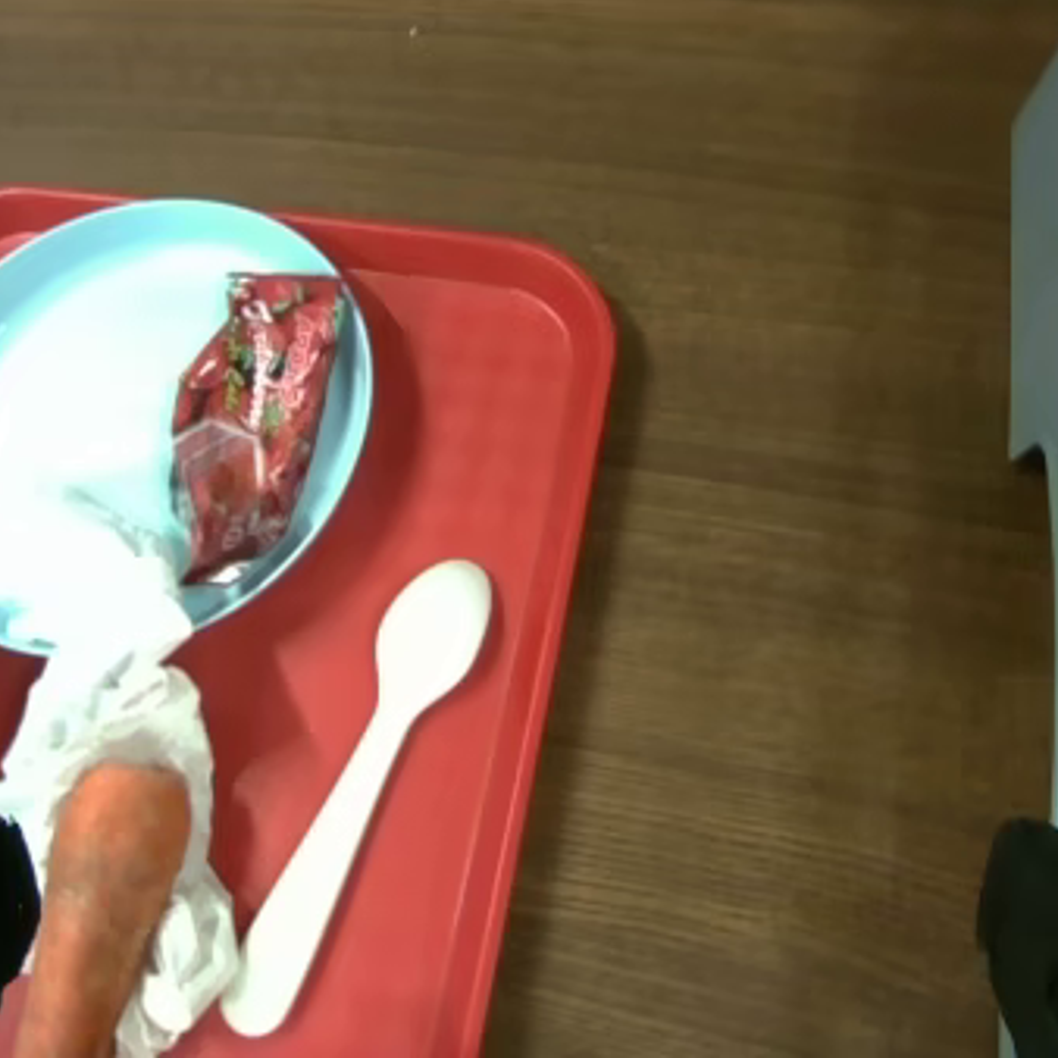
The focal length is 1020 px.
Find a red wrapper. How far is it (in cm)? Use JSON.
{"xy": [255, 380], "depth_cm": 36.4}
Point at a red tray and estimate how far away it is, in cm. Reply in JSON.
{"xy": [486, 311], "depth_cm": 38.6}
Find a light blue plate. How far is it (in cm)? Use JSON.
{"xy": [32, 405], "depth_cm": 39.2}
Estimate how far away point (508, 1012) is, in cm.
29.4
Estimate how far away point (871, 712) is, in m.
0.316
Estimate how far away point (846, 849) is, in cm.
30.1
